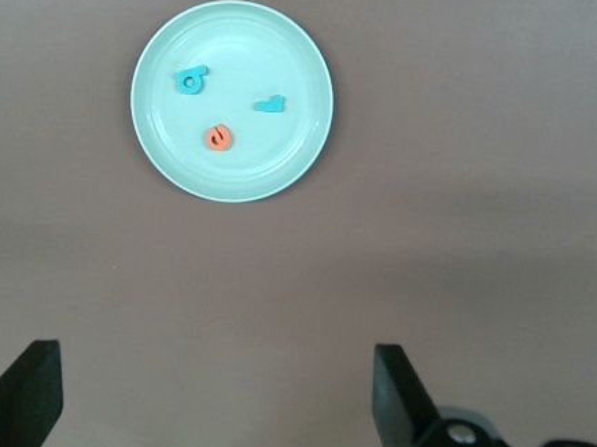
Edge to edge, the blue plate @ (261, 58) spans 19.9 cm.
